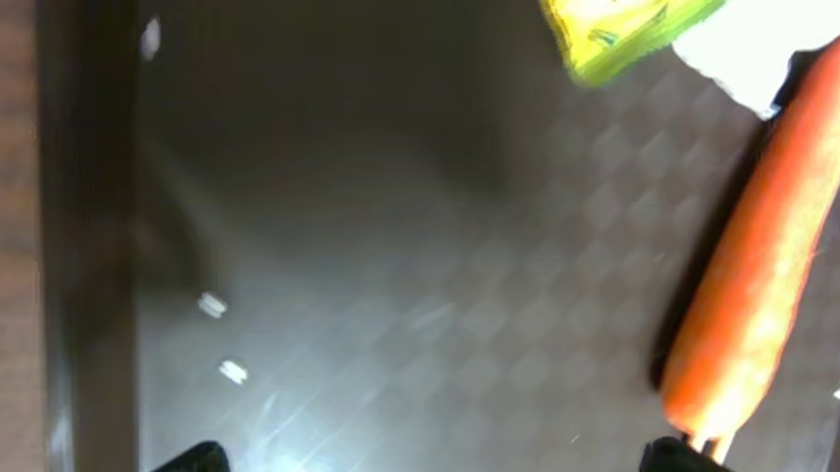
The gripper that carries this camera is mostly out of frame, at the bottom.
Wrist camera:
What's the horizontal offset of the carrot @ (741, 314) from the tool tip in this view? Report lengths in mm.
Estimate: 96 millimeters to the right.
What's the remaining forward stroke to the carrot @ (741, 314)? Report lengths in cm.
About 6.9 centimeters.
